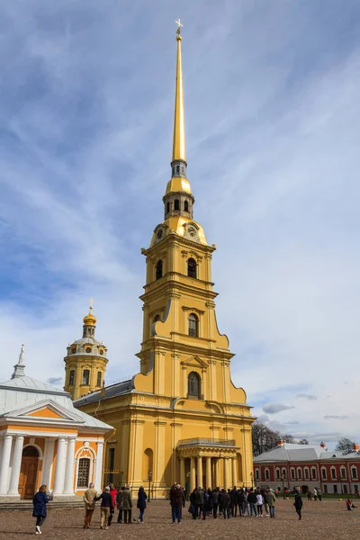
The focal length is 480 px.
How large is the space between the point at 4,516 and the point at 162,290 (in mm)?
25977

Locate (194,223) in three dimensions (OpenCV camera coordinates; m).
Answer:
(1.48, -4.63, 47.78)

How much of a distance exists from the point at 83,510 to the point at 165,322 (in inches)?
771

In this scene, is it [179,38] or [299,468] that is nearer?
[179,38]

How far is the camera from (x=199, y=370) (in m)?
41.9

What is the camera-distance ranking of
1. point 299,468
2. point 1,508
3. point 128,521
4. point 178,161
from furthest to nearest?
point 299,468
point 178,161
point 1,508
point 128,521

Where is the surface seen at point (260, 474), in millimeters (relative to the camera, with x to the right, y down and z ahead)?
(11934, 30336, 70812)

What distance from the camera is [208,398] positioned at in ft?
135

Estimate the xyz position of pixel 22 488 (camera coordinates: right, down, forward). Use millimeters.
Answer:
(-8691, 12008, 26297)

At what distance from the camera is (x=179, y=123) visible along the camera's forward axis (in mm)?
53375

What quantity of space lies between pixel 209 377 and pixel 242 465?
7.84 meters

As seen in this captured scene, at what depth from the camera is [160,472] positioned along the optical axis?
36125 mm

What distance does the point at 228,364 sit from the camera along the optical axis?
44.0 metres

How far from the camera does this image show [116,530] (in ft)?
53.0

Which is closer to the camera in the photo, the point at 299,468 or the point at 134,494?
the point at 134,494

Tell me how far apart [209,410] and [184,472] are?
5.77 m

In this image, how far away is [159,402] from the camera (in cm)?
3806

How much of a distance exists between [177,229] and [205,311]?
8300mm

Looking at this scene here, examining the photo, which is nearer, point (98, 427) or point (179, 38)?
point (98, 427)

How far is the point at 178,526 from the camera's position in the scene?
1775 centimetres

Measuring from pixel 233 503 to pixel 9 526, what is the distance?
1089 centimetres

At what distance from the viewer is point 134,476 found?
34719 mm

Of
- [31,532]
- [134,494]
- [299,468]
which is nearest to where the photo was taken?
[31,532]
